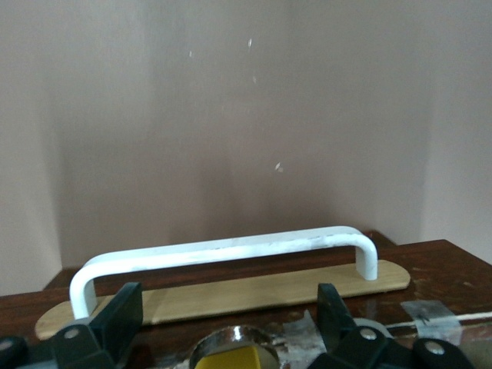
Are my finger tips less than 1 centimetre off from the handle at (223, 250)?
no

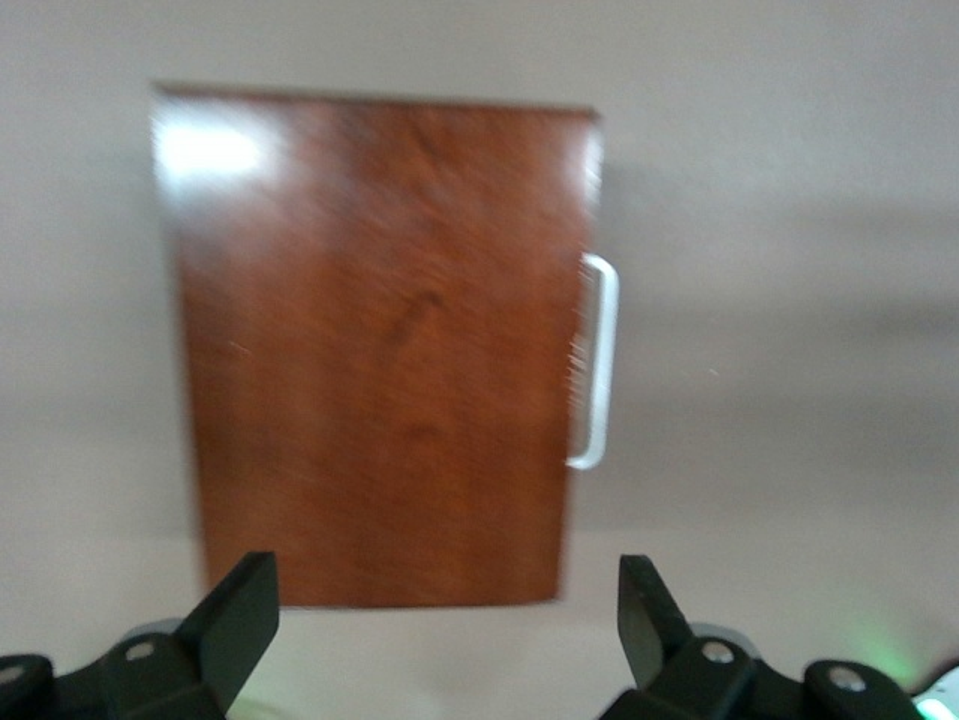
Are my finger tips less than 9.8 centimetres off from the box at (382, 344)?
no

